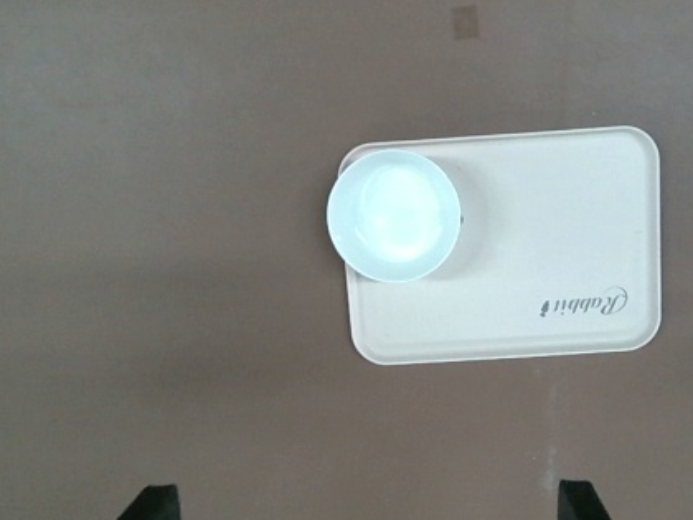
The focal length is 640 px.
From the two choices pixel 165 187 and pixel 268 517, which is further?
pixel 268 517

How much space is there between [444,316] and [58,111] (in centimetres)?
42.7

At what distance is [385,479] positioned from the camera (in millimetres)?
673

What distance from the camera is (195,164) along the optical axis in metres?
0.64

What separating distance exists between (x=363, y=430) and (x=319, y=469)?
6.5 centimetres

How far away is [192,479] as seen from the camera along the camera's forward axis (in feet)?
2.29

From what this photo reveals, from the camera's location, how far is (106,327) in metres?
0.68

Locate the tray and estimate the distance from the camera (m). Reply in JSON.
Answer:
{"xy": [573, 248], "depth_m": 0.606}

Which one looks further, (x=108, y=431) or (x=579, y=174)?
(x=108, y=431)

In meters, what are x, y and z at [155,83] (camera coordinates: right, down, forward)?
(-0.181, -0.170, 0.632)

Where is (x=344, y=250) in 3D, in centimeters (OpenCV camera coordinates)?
(-0.1, -0.9, 58.7)

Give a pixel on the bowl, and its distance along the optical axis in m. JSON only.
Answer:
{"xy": [395, 215], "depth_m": 0.605}

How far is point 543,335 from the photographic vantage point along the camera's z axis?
624 millimetres

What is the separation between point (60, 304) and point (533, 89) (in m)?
0.52

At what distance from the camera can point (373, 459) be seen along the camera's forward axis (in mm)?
670

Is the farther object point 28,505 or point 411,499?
point 28,505

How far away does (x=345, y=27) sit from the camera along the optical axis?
1.967 ft

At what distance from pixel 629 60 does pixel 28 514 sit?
0.78 metres

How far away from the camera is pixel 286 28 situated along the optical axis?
1.991 ft
